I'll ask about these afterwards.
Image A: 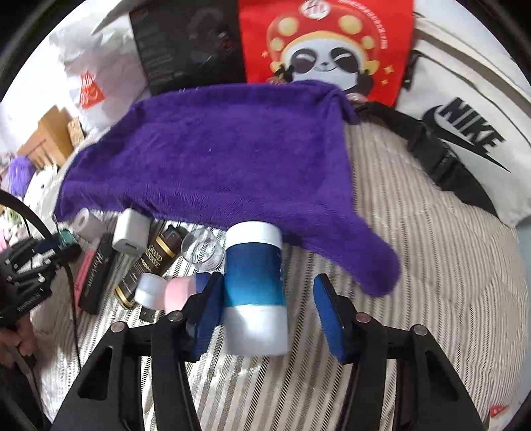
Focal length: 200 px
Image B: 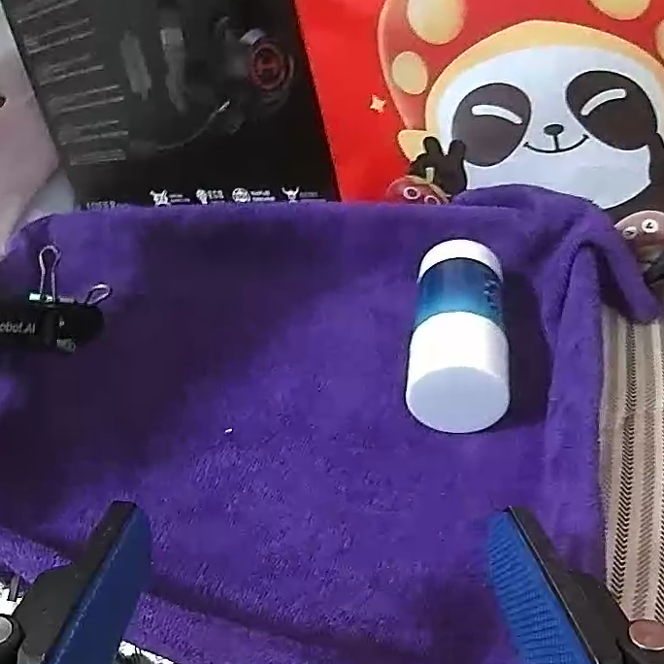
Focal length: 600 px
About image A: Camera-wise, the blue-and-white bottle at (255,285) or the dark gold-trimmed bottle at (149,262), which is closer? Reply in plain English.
Should be the blue-and-white bottle.
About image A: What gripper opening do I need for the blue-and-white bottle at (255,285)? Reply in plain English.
Just about 3.1 centimeters.
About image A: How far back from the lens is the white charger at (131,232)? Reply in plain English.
That's 13.2 centimeters.
